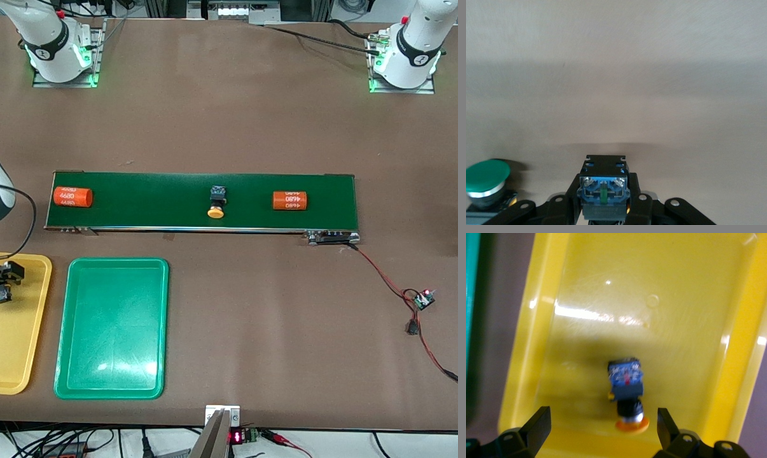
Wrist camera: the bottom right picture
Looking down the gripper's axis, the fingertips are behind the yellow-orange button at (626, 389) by 3.1 cm.
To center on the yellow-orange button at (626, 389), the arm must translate right.
